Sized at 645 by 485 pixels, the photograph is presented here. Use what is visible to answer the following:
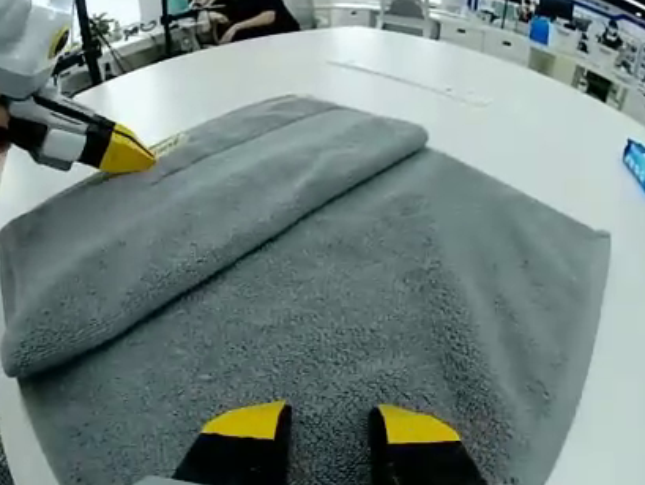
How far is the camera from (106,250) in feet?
0.557

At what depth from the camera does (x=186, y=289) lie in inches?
6.28

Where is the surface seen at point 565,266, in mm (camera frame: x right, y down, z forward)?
(158, 15, 175)

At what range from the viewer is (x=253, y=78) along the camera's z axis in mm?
475

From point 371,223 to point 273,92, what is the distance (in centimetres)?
29.9

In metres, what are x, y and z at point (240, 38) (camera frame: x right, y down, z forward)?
(-0.504, -1.252, 1.728)

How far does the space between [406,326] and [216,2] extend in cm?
219.7

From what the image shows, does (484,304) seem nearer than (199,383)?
No

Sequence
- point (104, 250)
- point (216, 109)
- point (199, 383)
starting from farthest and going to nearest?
point (216, 109) > point (104, 250) > point (199, 383)

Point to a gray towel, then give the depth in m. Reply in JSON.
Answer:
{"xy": [201, 203], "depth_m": 0.204}

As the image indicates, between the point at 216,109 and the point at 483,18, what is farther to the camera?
the point at 483,18

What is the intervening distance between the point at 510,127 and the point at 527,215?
203 mm

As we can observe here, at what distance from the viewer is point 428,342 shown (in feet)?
0.460

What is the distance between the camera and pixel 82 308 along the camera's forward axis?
0.137 metres

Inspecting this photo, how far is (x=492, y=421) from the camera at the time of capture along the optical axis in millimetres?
109

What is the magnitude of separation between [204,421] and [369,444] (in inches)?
2.54

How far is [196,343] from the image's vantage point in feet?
0.457

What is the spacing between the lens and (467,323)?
5.79 inches
